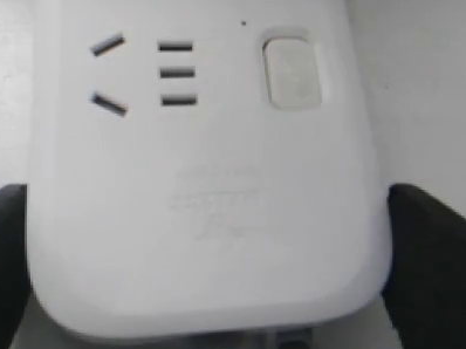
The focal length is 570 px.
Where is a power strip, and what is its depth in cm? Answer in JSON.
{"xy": [206, 192], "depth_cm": 11.5}
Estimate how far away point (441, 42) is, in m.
0.168
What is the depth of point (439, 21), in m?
0.170
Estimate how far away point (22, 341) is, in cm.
12.7
